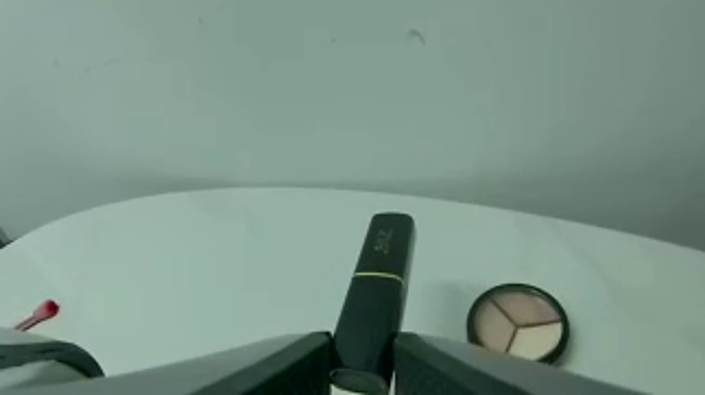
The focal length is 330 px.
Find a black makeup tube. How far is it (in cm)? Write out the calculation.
Position in the image: (374, 289)
Opposite edges: (356, 390), (389, 212)
Span in pixels = sqrt((389 - 356)^2 + (390 - 212)^2) = 181 px
Physical span ≈ 6.9 cm
Depth = focal length * physical span / span in pixels = 330 * 6.9 / 181 = 12.6 cm
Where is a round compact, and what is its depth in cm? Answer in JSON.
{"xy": [520, 324], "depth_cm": 14.5}
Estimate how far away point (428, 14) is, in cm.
20.5
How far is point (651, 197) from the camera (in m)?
0.22
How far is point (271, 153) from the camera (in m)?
0.32
